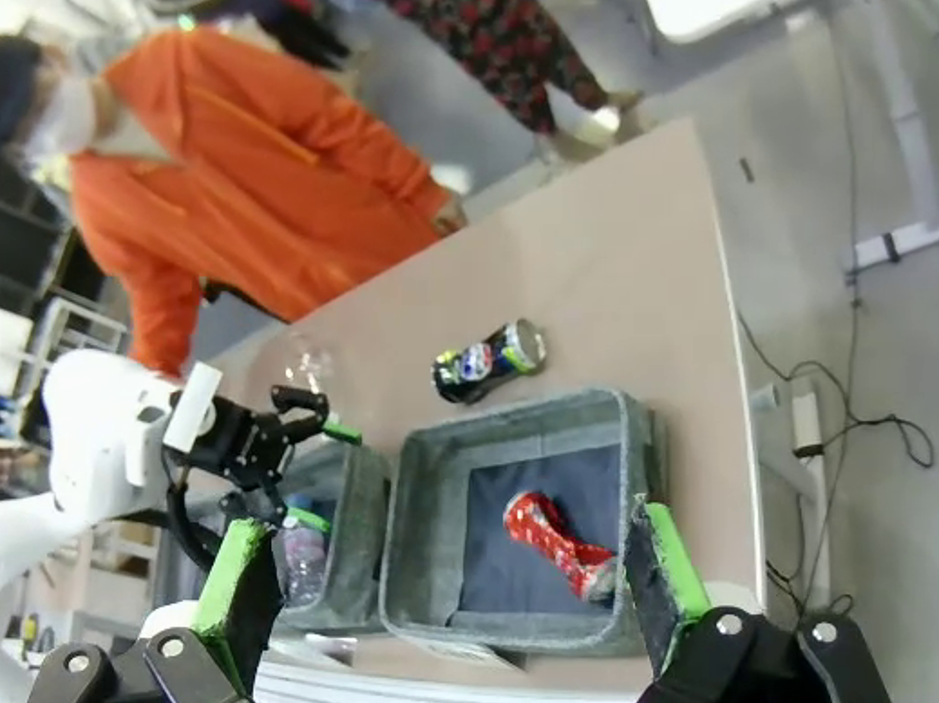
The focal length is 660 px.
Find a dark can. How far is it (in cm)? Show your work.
Pixel: (489, 358)
Edges: (437, 387), (544, 339)
Apparent size = √((544 - 437)² + (387 - 339)²) = 117 px
Actual size ≈ 13.6 cm
Distance = focal length · actual size / apparent size = 660 · 13.6 / 117 = 76.7 cm
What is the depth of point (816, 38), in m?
1.52
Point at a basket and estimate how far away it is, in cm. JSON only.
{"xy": [422, 528], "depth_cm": 72.8}
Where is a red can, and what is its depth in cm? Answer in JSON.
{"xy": [558, 543], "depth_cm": 58.5}
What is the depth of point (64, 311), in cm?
508.5
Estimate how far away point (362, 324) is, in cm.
103.1
